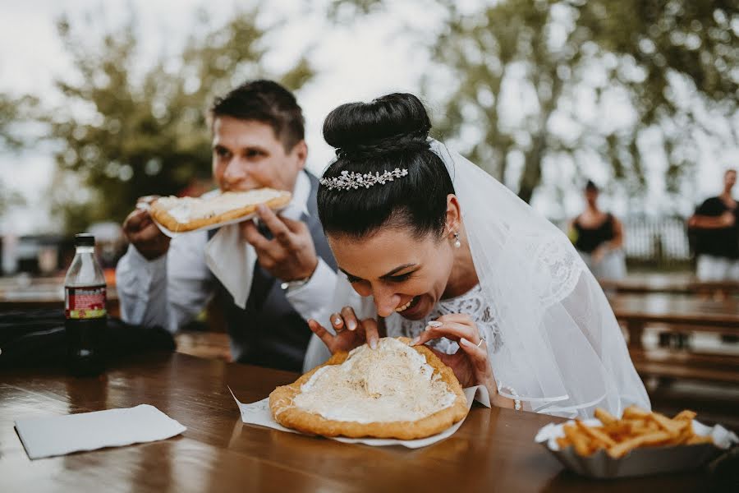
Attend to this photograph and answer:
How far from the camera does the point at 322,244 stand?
9.32 feet

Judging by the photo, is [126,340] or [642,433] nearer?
[642,433]

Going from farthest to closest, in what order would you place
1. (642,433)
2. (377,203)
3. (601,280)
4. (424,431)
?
(601,280) > (377,203) > (424,431) > (642,433)

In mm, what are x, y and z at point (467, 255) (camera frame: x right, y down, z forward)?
(334, 32, 2051)

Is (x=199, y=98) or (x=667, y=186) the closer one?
(x=667, y=186)

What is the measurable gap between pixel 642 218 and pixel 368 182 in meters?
14.5

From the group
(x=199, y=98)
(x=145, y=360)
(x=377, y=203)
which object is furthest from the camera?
(x=199, y=98)

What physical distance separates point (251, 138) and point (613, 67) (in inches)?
292

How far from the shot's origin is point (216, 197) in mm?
2484

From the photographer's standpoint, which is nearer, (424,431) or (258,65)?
(424,431)

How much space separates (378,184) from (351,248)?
0.18 metres

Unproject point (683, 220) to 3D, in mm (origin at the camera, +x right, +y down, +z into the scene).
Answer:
(7052, -581, 13508)

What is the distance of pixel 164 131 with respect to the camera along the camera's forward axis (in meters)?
11.8

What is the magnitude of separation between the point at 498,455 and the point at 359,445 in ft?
0.85

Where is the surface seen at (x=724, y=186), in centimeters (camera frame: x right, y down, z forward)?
(394, -66, 667)

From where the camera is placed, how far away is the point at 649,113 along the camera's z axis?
327 inches

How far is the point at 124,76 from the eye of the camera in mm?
11711

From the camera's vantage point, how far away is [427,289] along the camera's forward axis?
164 cm

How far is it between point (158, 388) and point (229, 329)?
1273 millimetres

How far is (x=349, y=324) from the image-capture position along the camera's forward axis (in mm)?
1632

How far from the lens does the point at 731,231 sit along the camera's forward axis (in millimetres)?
6754

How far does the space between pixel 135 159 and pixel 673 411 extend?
10.5m

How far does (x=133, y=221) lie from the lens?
7.73ft
